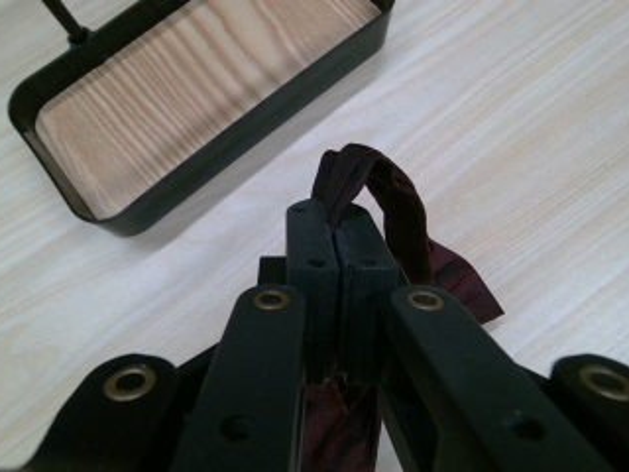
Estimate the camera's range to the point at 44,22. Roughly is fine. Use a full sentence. The depth of the point at 44,22 is 265 mm.
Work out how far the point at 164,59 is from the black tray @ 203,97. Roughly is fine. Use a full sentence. The point at 164,59 and the black tray @ 203,97 are 35 mm apart.
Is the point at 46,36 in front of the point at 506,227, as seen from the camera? No
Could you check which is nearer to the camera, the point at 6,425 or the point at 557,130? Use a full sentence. Of the two, the point at 6,425 and the point at 557,130, the one nearest the camera is the point at 6,425.
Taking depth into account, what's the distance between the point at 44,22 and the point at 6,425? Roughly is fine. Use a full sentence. The Euclidean distance from the point at 44,22 to the point at 6,425 measures 241 mm.
